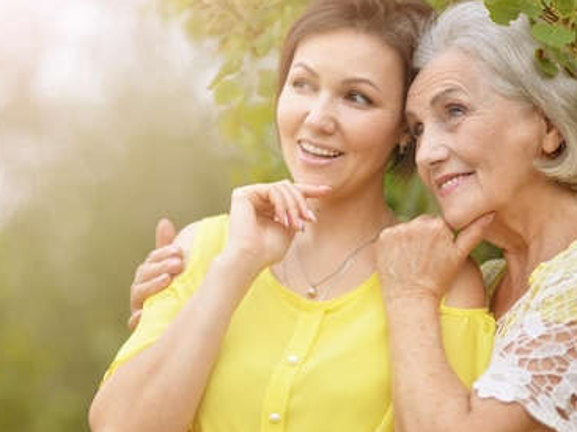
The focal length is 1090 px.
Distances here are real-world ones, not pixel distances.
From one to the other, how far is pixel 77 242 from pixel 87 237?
0.08m

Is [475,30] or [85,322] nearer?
[475,30]

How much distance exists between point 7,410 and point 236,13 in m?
3.31

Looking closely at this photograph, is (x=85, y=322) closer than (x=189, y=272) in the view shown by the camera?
No

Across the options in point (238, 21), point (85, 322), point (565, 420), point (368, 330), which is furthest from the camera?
point (85, 322)

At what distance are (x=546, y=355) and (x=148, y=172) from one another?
658 centimetres

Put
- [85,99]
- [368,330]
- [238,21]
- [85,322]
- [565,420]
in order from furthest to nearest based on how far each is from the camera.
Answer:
[85,99], [85,322], [238,21], [368,330], [565,420]

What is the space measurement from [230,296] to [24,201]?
6.70 metres

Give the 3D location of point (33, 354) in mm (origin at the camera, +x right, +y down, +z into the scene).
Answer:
(-1420, 772, 6020)

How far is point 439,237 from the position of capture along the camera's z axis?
244cm

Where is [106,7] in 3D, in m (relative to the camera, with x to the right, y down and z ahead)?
(-1.59, -1.82, 9.38)

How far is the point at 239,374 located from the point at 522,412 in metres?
0.66

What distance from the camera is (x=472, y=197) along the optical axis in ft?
7.97

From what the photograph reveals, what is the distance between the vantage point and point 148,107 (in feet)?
29.3

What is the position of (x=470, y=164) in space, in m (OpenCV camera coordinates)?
(0.40, -0.12, 2.43)

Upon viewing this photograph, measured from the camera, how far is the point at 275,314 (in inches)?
101

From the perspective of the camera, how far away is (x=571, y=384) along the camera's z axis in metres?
2.07

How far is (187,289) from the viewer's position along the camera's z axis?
8.53ft

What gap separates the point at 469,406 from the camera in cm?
213

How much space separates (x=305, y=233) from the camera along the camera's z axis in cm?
276

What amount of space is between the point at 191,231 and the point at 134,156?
5.89m

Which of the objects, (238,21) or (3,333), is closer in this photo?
(238,21)

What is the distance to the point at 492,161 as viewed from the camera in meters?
2.42
